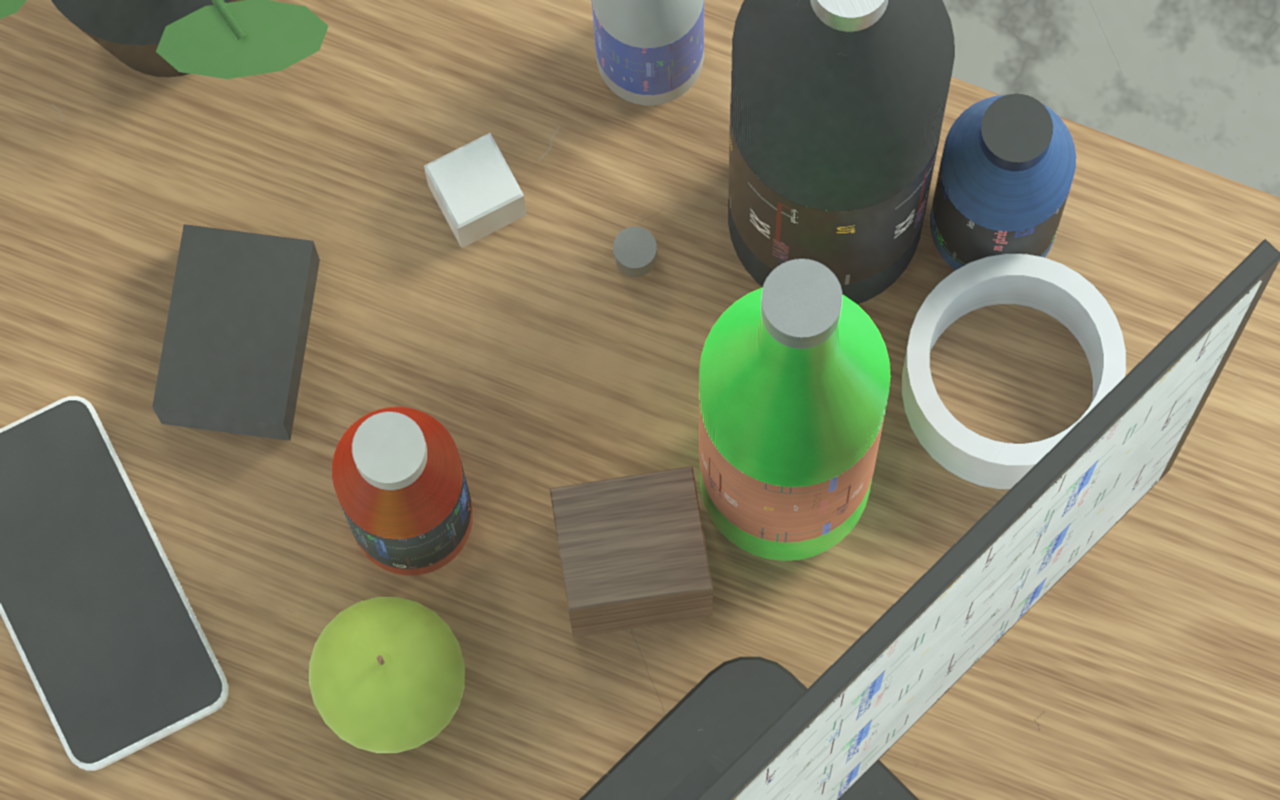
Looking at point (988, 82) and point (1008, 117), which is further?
point (988, 82)

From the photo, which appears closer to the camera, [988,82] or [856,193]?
[856,193]

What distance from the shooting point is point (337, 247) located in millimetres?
1767

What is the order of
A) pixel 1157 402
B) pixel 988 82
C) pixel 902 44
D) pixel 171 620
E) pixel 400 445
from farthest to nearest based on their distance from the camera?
pixel 988 82, pixel 171 620, pixel 400 445, pixel 902 44, pixel 1157 402

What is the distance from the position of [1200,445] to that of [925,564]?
134mm

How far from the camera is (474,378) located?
175.2 cm

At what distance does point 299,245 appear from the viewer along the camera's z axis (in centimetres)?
173.5

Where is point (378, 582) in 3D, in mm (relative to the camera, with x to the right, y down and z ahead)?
(-116, 81, 1730)

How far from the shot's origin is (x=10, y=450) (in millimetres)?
1739

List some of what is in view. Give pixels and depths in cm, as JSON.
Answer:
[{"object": "phone", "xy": [95, 593], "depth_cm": 172.2}, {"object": "cube", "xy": [475, 190], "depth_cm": 173.8}]

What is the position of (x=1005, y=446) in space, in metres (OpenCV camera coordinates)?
(0.158, 0.020, 1.691)

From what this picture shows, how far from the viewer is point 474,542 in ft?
5.688

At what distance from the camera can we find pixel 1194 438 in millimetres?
1740

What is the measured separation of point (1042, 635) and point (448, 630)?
262 millimetres

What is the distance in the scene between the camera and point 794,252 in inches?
66.03

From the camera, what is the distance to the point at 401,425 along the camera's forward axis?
1610mm

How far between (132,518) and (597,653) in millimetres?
214

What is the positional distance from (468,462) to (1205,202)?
0.352 metres
